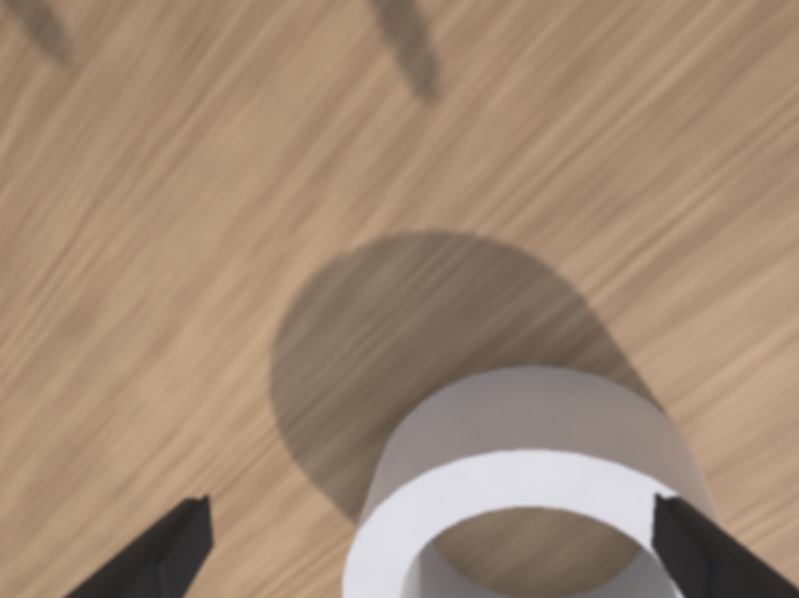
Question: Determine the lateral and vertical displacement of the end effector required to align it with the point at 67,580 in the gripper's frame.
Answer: 14.5 cm left / 9.2 cm down

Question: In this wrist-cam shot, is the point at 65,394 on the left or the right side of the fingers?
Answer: Left

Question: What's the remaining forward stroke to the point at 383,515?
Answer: 4.7 cm

